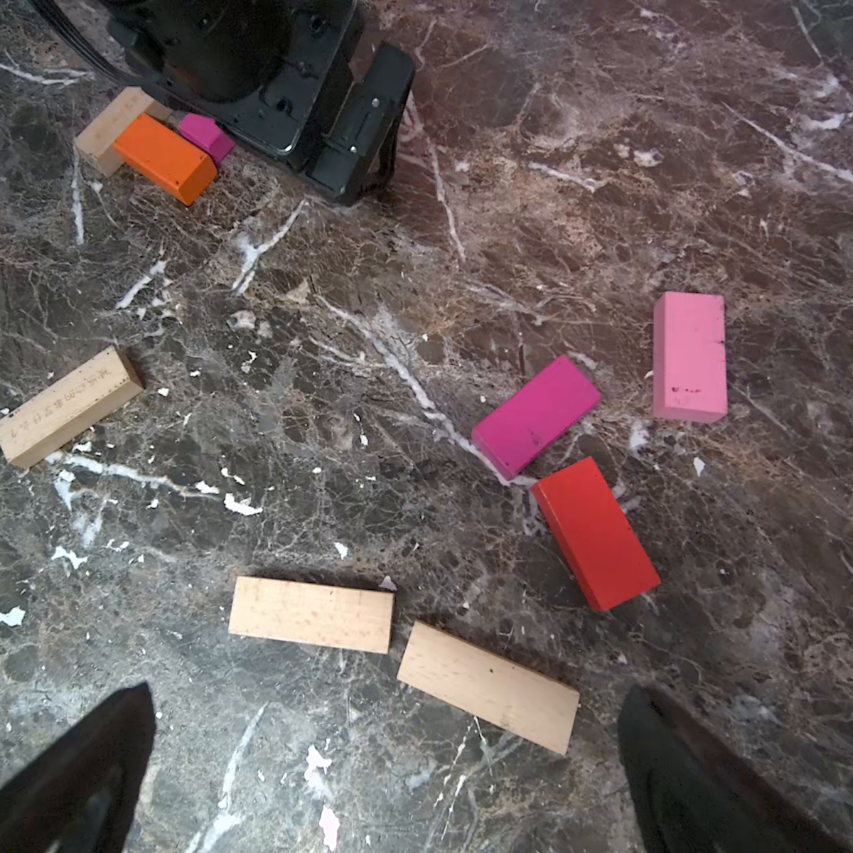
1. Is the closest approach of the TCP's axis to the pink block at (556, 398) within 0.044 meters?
No.
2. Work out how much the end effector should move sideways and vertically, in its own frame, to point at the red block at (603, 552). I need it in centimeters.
Right by 10.0 centimeters / down by 5.3 centimeters.
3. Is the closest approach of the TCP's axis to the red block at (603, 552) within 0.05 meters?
No.
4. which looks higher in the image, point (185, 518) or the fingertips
Point (185, 518).
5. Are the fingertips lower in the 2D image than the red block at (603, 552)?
Yes.
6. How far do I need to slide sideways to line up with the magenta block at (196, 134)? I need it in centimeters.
Left by 12.0 centimeters.
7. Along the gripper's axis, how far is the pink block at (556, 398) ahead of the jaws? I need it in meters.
0.160 meters.
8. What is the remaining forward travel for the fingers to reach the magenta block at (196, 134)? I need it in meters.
0.286 meters.
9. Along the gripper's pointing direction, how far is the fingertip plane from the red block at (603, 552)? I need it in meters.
0.111 meters.
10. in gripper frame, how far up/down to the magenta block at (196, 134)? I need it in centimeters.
Up by 11.3 centimeters.
